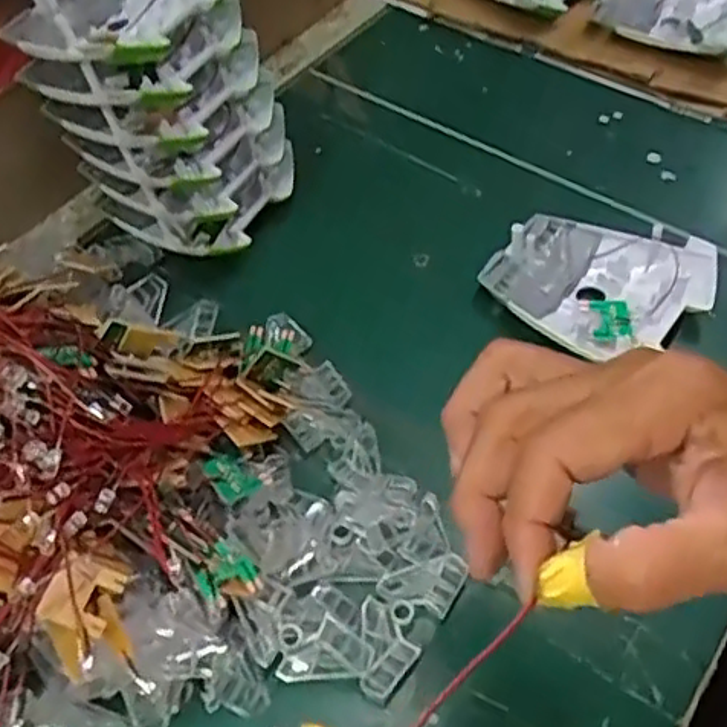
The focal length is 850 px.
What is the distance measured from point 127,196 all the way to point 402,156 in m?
0.182

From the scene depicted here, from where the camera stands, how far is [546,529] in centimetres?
24.0

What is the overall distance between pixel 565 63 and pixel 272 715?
48.9 cm

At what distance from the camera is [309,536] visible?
389mm

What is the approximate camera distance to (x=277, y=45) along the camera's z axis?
0.629 m

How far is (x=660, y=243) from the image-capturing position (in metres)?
0.468

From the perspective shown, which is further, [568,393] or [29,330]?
[29,330]

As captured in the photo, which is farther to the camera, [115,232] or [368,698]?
[115,232]

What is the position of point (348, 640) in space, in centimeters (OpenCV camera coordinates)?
(-0.6, 11.3, 35.7)

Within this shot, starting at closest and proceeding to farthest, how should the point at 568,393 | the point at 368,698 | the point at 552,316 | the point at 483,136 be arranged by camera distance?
the point at 568,393 < the point at 368,698 < the point at 552,316 < the point at 483,136

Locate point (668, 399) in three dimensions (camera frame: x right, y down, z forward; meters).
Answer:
(0.084, 0.010, 0.237)

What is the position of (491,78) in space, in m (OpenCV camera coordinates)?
(0.093, -0.208, 0.613)

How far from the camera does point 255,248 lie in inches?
19.62

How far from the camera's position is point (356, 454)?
413 mm

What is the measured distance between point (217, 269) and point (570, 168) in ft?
0.774

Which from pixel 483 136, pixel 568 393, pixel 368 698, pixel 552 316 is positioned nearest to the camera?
pixel 568 393

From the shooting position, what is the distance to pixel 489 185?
0.541 m

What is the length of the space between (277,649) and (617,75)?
0.461m

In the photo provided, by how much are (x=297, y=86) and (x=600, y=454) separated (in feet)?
1.445

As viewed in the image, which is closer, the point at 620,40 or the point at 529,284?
the point at 529,284

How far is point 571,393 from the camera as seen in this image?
25.7 cm

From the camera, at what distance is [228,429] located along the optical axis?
1.336 ft

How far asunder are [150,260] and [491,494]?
12.07 inches
